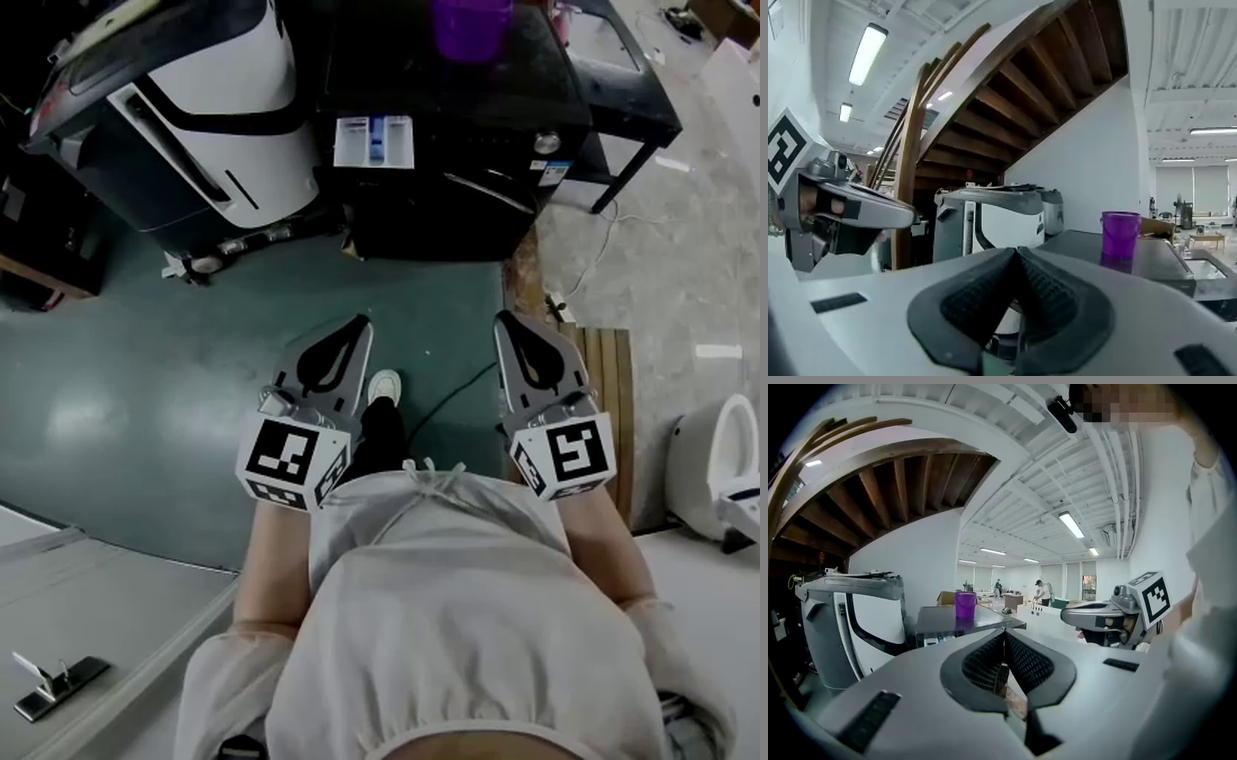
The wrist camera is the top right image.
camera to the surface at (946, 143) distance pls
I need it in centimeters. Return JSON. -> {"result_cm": 156.7}
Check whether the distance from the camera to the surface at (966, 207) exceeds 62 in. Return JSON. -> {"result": false}
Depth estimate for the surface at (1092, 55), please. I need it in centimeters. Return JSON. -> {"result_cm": 121.2}
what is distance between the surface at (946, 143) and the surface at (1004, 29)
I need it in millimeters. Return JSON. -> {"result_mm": 1166}
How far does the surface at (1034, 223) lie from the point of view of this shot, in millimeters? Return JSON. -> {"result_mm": 990}
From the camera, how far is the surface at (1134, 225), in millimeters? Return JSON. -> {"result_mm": 563}
